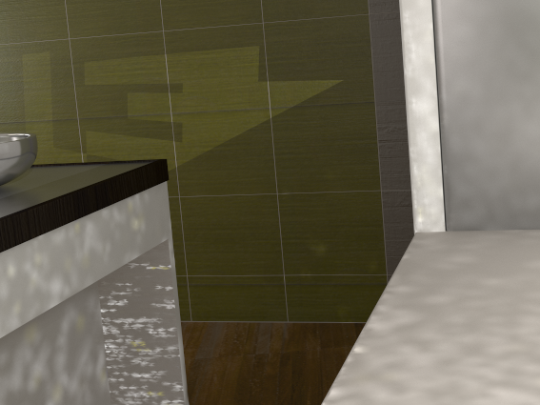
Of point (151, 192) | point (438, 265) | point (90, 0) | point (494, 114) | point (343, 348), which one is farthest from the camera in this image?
point (90, 0)

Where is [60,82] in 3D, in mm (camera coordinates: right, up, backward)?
(-1082, 623, -4421)

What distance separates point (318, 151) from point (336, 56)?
0.46m

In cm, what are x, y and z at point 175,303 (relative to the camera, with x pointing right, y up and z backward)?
(-23, -25, -215)

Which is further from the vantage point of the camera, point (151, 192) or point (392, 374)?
point (151, 192)

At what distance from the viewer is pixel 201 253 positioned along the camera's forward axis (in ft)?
14.4

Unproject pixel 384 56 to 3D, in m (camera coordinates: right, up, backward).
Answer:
(0.53, 0.68, -3.89)

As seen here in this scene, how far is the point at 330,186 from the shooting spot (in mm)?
4102

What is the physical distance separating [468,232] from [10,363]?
41.7 inches

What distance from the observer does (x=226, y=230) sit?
431 centimetres

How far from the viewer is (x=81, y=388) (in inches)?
83.5

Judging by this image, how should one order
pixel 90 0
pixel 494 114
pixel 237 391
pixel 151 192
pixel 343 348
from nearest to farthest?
pixel 494 114 < pixel 151 192 < pixel 237 391 < pixel 343 348 < pixel 90 0

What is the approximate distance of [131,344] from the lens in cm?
221

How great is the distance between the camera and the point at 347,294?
13.7 ft

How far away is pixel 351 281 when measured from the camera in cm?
417

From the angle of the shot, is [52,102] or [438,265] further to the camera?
[52,102]

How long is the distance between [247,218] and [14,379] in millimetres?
2454

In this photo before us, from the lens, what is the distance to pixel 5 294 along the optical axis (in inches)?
58.7

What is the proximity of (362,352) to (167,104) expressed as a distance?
353 cm

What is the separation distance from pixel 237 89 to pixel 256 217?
65cm

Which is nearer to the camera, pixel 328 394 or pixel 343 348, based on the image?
pixel 328 394

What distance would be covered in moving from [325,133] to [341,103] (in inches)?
6.7

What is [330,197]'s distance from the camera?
411cm
